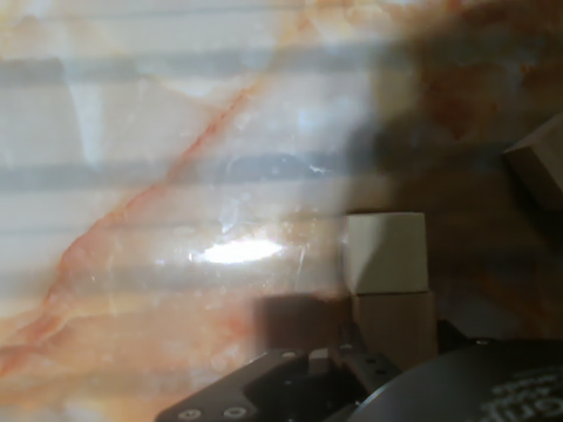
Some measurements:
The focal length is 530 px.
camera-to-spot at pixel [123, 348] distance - 9.1 inches
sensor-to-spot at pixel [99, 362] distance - 9.1 inches
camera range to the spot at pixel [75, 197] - 9.1 inches
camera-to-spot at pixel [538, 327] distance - 8.9 inches
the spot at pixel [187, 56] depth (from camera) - 9.0 inches
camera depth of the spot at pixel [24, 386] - 9.2 inches
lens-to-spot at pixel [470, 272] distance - 8.9 inches
